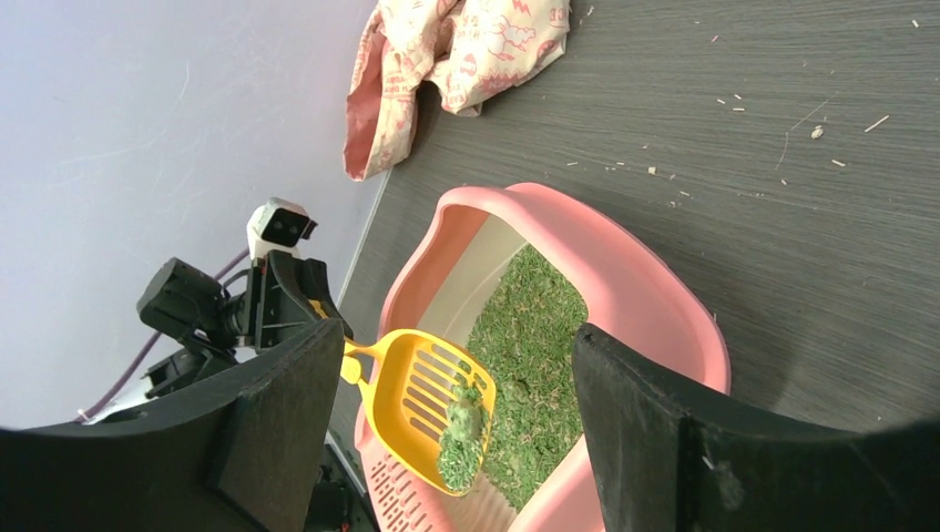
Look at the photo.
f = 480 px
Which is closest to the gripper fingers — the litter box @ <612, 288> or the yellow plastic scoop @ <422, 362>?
litter box
